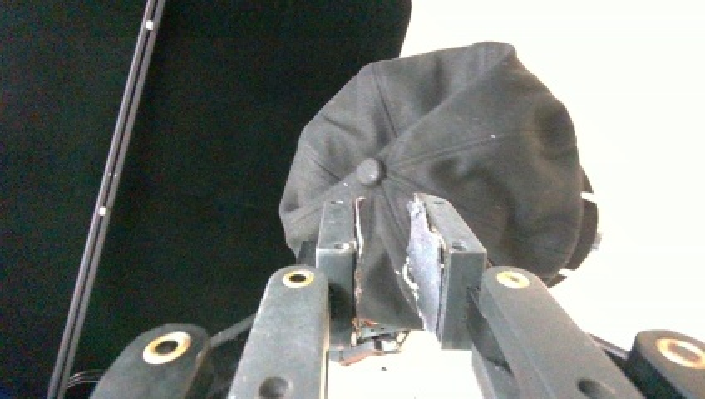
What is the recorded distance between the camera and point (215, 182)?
3.988 ft

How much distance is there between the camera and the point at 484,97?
0.710ft

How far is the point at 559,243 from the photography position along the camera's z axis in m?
0.23

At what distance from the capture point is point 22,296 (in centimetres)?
105.3

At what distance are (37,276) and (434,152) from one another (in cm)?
131.4

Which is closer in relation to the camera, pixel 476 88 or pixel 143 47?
pixel 476 88

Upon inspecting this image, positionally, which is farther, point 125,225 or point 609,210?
point 125,225

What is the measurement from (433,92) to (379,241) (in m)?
0.11

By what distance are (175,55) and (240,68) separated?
0.19 m

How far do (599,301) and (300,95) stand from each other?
112.0cm

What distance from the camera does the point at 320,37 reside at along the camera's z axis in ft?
4.04

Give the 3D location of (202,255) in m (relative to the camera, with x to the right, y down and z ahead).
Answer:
(-0.521, 0.195, 1.254)

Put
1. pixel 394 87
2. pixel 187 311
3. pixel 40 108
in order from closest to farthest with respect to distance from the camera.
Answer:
1. pixel 394 87
2. pixel 40 108
3. pixel 187 311

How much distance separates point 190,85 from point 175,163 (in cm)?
25.0

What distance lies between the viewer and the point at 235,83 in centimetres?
117.1

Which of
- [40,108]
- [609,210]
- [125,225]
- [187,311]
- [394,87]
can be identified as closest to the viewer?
[394,87]

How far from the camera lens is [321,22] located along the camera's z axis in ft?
4.01

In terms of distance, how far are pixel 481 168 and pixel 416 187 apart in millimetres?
39

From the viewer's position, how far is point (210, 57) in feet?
3.69

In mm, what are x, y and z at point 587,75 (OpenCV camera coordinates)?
(239, -125, 364)

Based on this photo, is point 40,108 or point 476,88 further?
point 40,108

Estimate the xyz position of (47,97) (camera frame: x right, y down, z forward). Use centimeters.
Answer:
(-82.7, -27.7, 97.4)

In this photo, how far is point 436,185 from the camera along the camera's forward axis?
211 mm
